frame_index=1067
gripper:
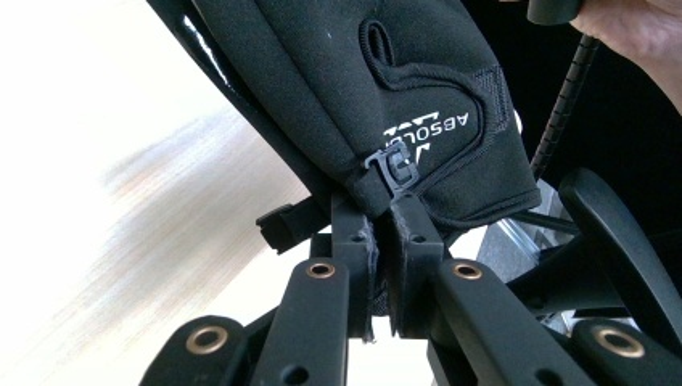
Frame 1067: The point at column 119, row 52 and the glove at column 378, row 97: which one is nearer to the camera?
the glove at column 378, row 97
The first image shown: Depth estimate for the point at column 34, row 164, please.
0.165 m
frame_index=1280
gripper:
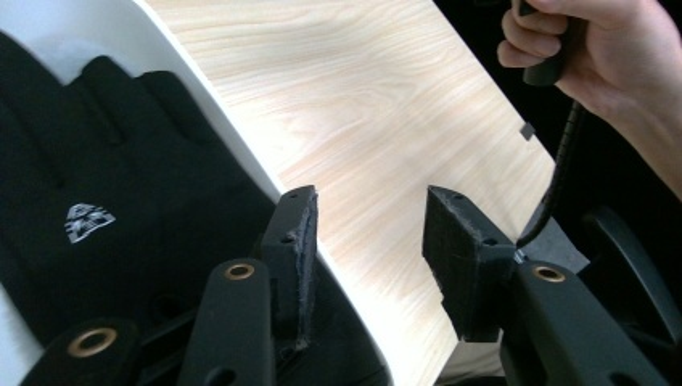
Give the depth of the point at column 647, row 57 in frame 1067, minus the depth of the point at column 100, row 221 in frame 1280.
0.055 m
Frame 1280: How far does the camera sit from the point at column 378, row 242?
0.321 m
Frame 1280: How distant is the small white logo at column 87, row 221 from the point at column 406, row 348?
0.249 m
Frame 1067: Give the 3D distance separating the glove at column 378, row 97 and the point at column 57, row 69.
0.185 m
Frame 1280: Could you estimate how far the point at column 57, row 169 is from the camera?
0.133 m
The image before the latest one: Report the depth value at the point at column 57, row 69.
0.184 m
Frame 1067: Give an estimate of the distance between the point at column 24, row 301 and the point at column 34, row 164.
0.063 m
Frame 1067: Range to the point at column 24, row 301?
0.146 m
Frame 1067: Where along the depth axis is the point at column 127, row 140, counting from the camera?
0.190 m
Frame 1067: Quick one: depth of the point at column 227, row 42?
0.081 m
